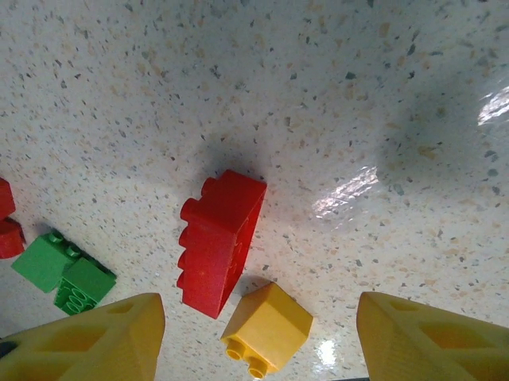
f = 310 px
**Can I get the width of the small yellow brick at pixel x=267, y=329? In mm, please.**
38 mm

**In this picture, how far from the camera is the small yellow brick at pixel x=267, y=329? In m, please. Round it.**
0.16 m

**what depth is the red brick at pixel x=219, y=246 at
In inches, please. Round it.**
5 in

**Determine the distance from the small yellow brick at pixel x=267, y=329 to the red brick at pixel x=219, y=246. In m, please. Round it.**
0.07 m

